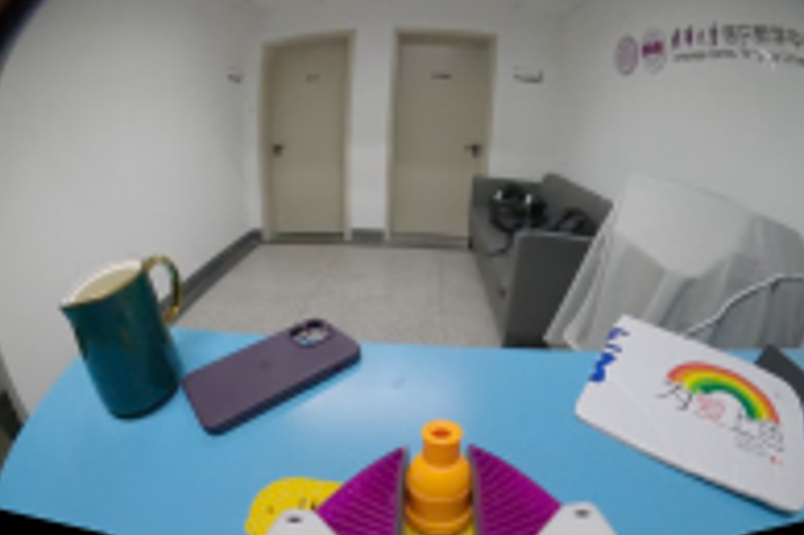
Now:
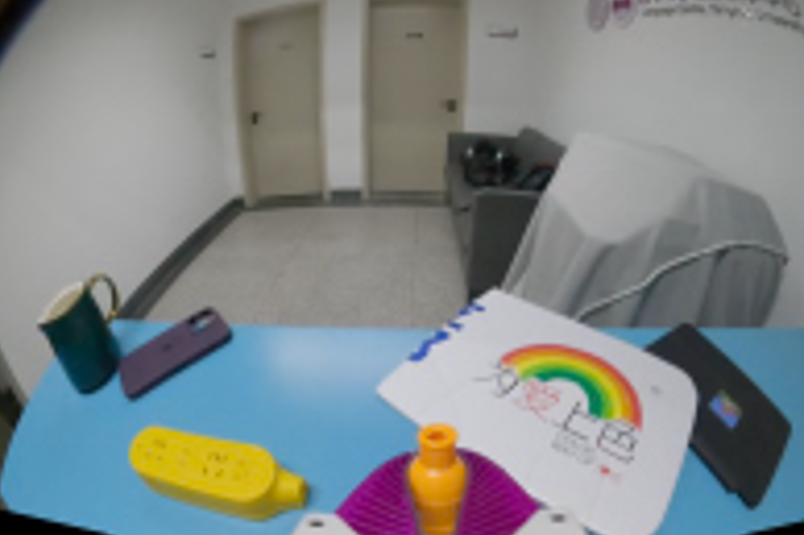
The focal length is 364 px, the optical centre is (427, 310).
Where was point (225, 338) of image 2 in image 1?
[354, 356]
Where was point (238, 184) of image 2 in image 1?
[257, 216]
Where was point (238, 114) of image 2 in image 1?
[261, 143]
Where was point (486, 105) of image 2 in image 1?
[511, 150]
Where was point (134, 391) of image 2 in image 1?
[215, 424]
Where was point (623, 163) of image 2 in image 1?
[686, 203]
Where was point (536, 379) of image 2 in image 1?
[702, 392]
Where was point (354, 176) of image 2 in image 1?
[377, 216]
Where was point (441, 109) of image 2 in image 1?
[465, 153]
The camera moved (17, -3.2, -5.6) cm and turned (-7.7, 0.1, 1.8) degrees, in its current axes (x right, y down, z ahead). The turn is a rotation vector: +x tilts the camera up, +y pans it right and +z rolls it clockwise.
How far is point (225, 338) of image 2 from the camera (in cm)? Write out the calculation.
Match in image 1: (354, 356)
Lens distortion: too large to triangulate
Depth ≈ 38.0 cm
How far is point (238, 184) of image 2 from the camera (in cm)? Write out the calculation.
Match in image 1: (257, 216)
Lens distortion: too large to triangulate
Depth ≈ 311.0 cm
